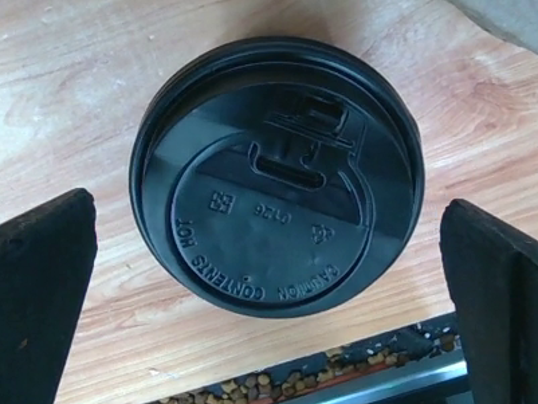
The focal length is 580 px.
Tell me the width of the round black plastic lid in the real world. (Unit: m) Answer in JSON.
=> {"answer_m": 0.086}
